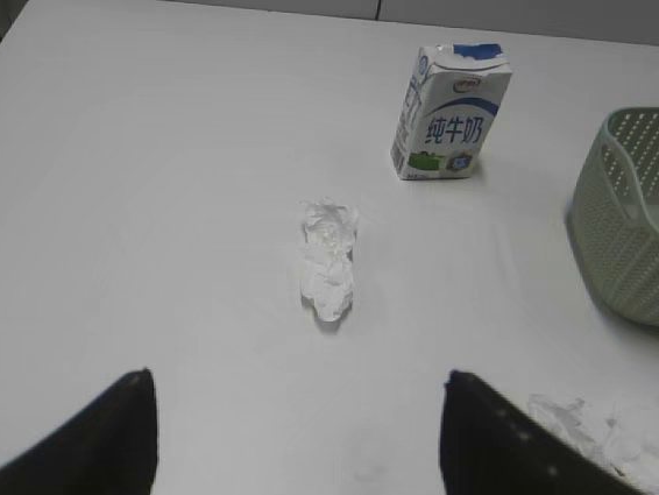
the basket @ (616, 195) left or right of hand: Right
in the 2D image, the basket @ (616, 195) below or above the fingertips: Above
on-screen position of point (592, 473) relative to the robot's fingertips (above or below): Below
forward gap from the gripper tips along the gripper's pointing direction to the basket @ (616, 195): 27.7 centimeters
